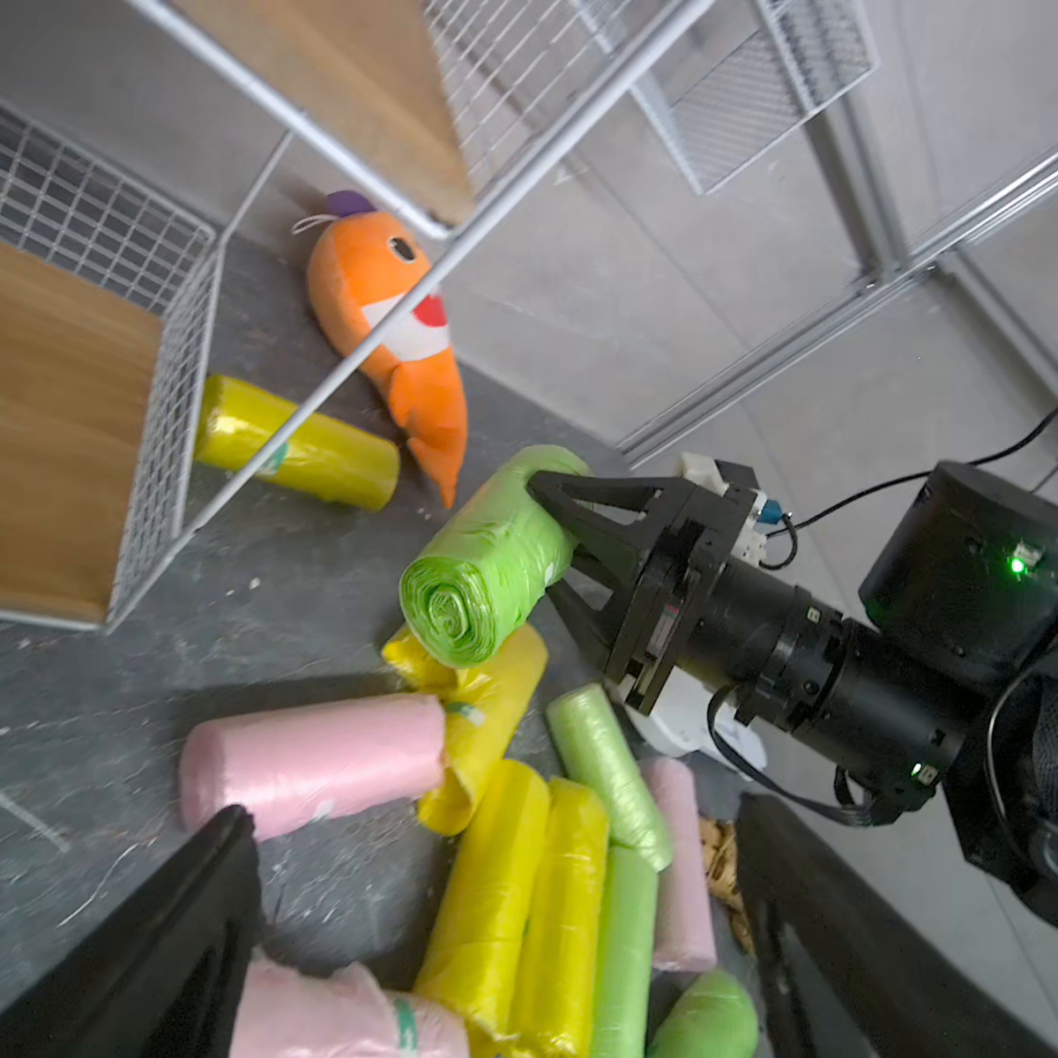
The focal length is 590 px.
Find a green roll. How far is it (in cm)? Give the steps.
Pixel: (499, 553)
Endpoints: (459, 511), (543, 593)
Size in pixels = √((543 - 459)² + (593 - 511)²) = 117 px
Actual size ≈ 4.9 cm
Distance from the camera = focal length · actual size / size in pixels = 590 · 4.9 / 117 = 24.7 cm
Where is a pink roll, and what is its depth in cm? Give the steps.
Pixel: (311, 762)
Endpoints: (181, 787), (443, 751)
Size in pixels = √((443 - 181)² + (787 - 751)²) = 264 px
Actual size ≈ 13.0 cm
Distance from the camera = focal length · actual size / size in pixels = 590 · 13.0 / 264 = 29.1 cm
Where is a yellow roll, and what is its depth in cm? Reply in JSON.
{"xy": [335, 460], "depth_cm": 38.7}
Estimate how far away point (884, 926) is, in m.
0.067
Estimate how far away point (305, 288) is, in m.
0.512
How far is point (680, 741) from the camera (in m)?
0.537
